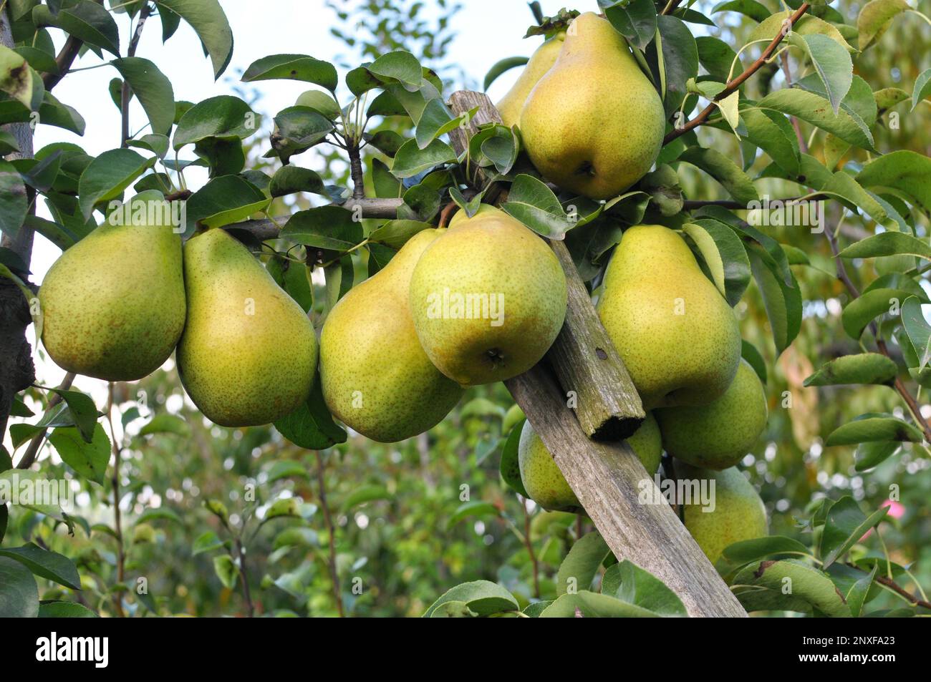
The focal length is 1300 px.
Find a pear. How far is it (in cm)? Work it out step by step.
Position in the image: (384, 356)
Edges: (385, 442), (404, 245)
Size in pixels = sqrt((404 - 385)^2 + (442 - 245)^2) = 198 px
True size: about 10.6 cm
Distance from the camera = focal length * true size / size in pixels = 1300 * 10.6 / 198 = 69.6 cm
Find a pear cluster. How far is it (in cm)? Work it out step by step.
Position in the image: (675, 387)
Edges: (650, 225), (711, 560)
Size in pixels = sqrt((711 - 650)^2 + (560 - 225)^2) = 341 px
True size: about 19.3 cm
Distance from the camera = focal length * true size / size in pixels = 1300 * 19.3 / 341 = 73.6 cm
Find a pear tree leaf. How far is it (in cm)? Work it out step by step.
Position in the image: (793, 599)
Edges: (734, 580), (843, 597)
Size in pixels = sqrt((843 - 734)^2 + (597 - 580)^2) = 110 px
True size: about 6.1 cm
Distance from the camera = focal length * true size / size in pixels = 1300 * 6.1 / 110 = 72.1 cm
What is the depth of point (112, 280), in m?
0.668
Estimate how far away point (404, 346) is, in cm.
69.2
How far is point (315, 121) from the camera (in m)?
0.741
